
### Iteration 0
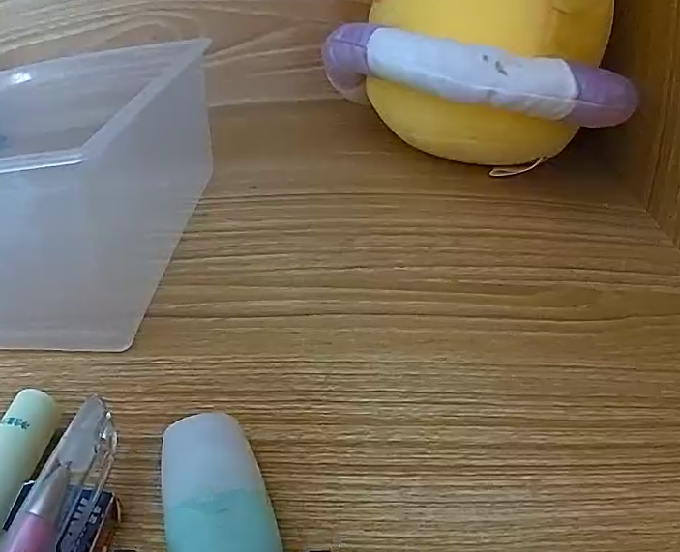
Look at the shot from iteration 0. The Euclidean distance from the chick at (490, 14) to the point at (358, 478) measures 20 cm.
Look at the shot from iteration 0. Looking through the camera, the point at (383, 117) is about 31 cm away.

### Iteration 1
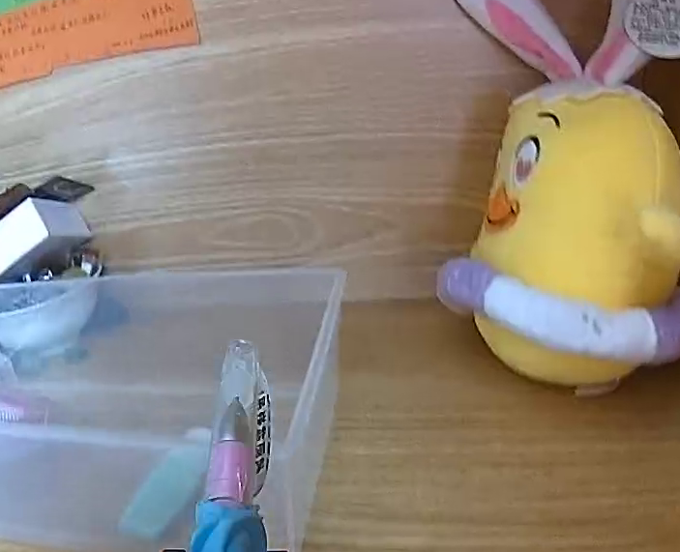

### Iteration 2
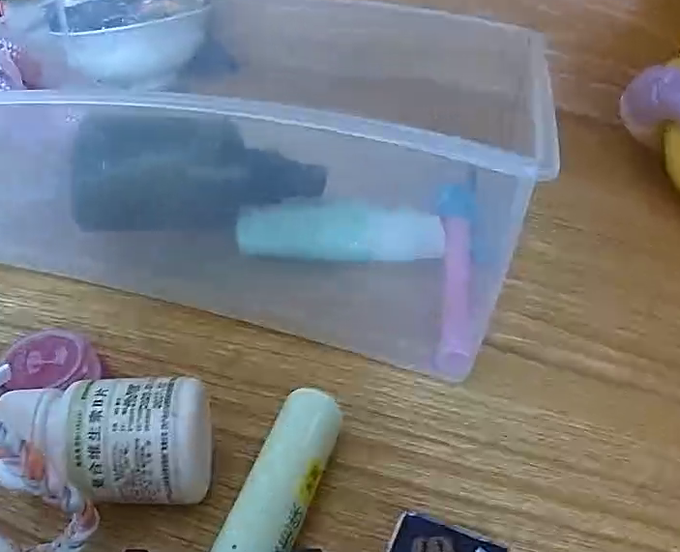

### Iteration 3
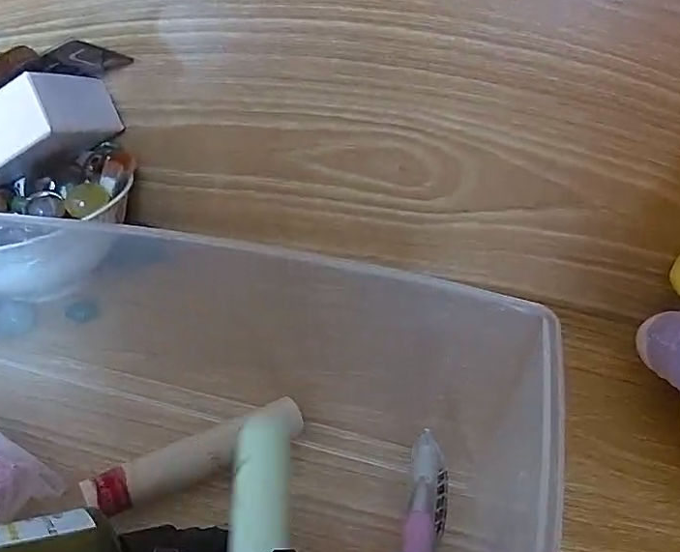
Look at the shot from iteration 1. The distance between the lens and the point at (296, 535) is 21 cm.
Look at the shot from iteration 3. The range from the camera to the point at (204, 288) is 21 cm.
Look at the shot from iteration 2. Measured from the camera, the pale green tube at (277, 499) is 12 cm away.
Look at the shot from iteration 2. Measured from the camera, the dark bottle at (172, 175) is 16 cm away.
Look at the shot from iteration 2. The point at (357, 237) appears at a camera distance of 15 cm.
